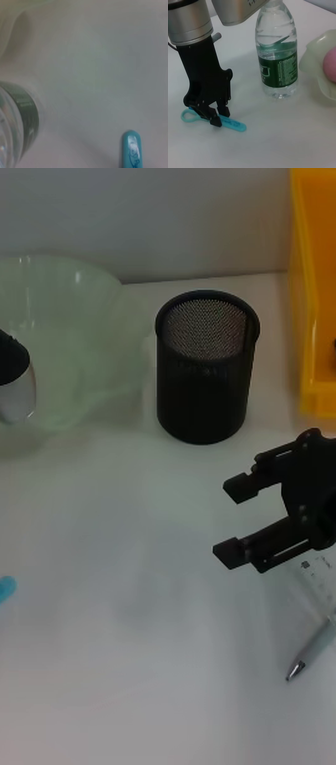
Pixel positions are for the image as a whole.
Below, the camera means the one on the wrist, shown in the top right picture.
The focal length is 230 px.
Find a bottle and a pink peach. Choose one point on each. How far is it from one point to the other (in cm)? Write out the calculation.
Bottle: at (277, 64), depth ≈ 34.1 cm
Pink peach: at (335, 63), depth ≈ 35.4 cm
Offset in the image plane ≈ 9.1 cm
Depth offset = 35.4 - 34.1 = 1.3 cm
Total distance = √(offset in the image plane² + depth offset²) = √(9.1² + 1.3²) = 9.2 cm
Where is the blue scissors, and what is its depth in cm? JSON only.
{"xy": [234, 124], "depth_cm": 35.9}
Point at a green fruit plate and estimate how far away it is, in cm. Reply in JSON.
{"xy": [317, 76], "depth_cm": 33.6}
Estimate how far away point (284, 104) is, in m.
0.376
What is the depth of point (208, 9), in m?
0.745
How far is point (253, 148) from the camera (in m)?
0.325
